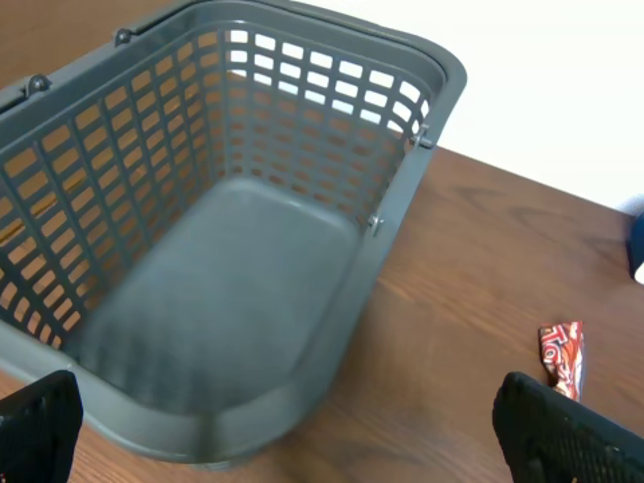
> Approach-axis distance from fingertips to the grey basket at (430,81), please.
0.382 m
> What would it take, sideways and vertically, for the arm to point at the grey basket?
0.142 m to the right, 0.026 m up
